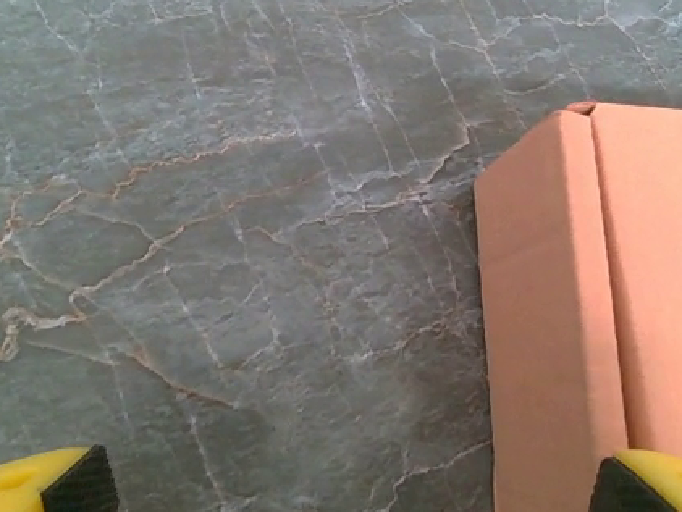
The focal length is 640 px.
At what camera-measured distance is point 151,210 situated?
0.428ft

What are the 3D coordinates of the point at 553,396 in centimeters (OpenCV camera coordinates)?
(3.7, 2.5, 11.1)

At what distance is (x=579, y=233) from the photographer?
0.345 ft

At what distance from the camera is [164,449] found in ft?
0.396

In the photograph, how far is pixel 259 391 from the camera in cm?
12.7

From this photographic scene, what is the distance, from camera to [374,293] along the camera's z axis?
137mm

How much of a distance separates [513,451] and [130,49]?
0.116 meters

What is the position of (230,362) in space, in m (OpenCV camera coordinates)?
(-0.022, 0.021, 0.127)

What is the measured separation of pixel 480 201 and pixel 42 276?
0.299 ft

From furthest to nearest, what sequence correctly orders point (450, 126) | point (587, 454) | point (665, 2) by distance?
point (665, 2), point (450, 126), point (587, 454)

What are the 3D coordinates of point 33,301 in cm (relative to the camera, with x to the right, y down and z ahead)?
(-5.9, 0.9, 12.2)

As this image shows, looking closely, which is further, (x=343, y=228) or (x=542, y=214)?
(x=343, y=228)

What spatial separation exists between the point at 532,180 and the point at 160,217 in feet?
0.243

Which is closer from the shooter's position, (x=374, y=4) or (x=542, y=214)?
(x=542, y=214)

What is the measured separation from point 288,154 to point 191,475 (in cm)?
6.9

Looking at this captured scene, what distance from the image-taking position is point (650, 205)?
108 millimetres

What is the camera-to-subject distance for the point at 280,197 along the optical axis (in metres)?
0.138

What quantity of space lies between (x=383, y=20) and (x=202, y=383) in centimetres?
9.5

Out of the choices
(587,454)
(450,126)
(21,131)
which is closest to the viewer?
(587,454)

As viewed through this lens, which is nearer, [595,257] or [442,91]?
[595,257]

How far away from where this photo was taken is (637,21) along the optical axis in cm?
17.3

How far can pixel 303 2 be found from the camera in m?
0.150

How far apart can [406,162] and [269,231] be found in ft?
0.119
